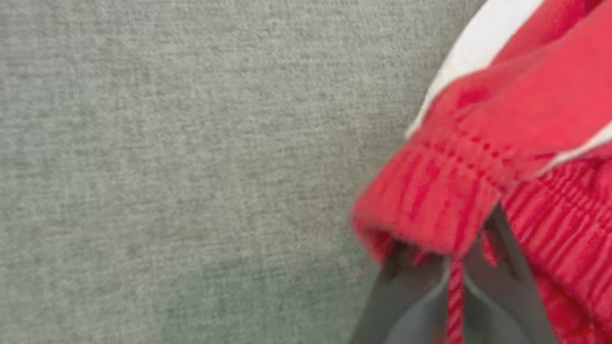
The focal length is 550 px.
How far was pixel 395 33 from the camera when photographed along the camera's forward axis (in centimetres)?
14.1

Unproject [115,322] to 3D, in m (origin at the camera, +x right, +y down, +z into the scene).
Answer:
(-0.036, 0.029, 0.117)

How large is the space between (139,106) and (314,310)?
58 mm

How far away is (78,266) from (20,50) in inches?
1.83

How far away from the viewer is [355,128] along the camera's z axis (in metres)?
0.13

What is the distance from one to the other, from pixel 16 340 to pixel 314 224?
5.9 centimetres

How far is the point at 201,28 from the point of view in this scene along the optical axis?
0.13 metres

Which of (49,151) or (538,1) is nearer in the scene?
(49,151)

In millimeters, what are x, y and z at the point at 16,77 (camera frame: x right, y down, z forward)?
(-57, -19, 125)

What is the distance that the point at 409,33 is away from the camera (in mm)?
141

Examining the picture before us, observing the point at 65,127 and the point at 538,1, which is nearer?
the point at 65,127

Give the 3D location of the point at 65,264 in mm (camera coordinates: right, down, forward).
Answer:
(-45, 18, 118)

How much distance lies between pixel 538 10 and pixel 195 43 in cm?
9.2

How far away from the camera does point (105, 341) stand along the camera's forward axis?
116 mm

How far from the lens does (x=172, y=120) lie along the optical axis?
0.13 metres

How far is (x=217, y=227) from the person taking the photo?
123 mm

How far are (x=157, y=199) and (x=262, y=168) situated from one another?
22mm

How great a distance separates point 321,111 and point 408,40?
3.1 cm

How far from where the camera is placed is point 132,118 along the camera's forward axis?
4.98 inches

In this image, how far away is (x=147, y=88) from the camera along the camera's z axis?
0.13m
